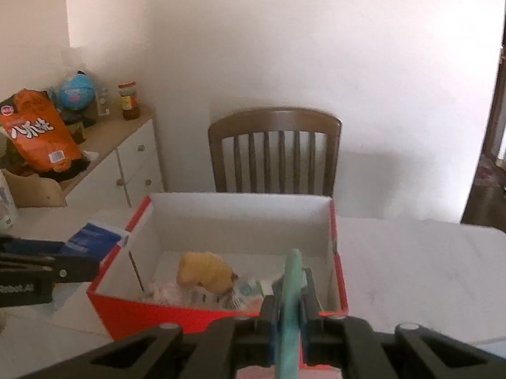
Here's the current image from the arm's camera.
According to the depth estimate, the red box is 19.7 inches from the camera.
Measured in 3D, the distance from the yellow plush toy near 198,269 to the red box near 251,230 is 5.0 inches.
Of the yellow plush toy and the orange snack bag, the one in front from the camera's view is the yellow plush toy.
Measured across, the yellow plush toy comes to 1.7 inches.
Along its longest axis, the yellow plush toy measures 2.8 inches.
